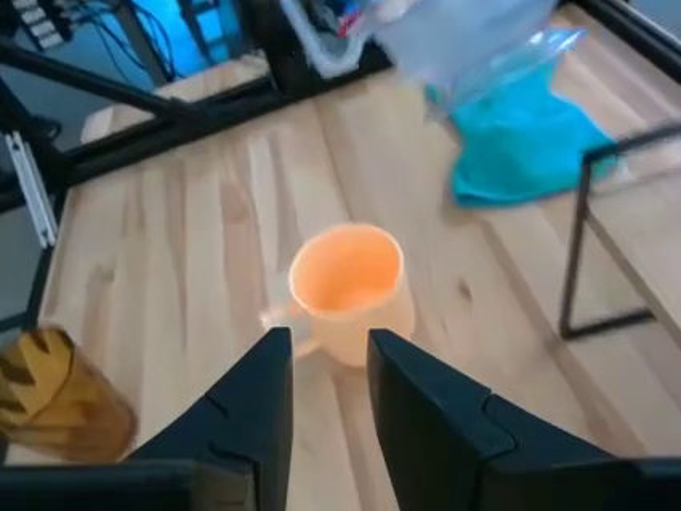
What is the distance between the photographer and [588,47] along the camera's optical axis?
62.3 centimetres

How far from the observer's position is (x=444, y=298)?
1.496 ft

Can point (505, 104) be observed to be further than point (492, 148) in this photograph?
Yes

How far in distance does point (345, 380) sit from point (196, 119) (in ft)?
1.454

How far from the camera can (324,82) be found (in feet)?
2.300

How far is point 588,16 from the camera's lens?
0.662 m

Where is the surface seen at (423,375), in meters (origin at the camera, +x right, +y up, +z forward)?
(0.013, -0.019, 0.084)

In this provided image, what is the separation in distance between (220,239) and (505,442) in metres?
0.533

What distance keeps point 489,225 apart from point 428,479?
439 millimetres

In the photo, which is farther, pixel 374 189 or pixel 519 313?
pixel 374 189

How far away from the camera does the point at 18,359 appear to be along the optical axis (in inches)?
14.93

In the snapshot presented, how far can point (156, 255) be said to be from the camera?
0.582m

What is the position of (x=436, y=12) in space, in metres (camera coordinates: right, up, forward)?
(0.035, 0.089, 0.195)

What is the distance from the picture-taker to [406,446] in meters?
0.086

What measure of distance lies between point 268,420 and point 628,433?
365 millimetres

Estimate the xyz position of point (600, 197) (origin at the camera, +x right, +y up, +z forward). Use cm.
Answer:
(14.1, 3.2, 30.0)

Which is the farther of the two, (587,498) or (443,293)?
(443,293)

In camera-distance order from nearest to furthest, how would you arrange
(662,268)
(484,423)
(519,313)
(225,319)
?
(484,423), (662,268), (519,313), (225,319)

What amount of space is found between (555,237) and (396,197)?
0.156 meters

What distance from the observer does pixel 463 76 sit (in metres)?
0.204

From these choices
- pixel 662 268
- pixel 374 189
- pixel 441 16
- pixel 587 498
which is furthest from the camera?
pixel 374 189

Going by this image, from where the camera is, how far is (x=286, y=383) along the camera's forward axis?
80mm

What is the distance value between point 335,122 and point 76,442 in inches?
18.07
